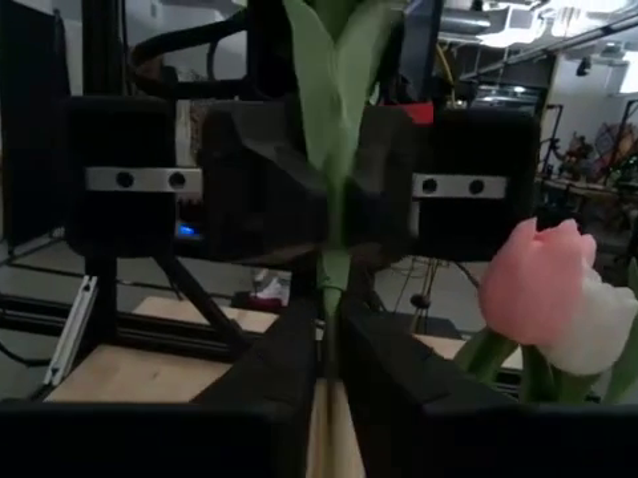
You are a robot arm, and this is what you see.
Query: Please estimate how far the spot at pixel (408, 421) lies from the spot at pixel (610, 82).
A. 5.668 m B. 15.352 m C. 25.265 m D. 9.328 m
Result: A.
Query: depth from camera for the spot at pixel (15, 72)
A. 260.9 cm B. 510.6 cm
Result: A.
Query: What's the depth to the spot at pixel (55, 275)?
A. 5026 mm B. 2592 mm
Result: B.
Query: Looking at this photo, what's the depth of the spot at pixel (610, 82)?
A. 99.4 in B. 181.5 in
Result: B.
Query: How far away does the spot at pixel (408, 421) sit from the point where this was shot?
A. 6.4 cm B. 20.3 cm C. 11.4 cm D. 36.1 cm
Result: A.
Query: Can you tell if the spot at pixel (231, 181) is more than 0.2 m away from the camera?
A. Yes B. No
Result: B.
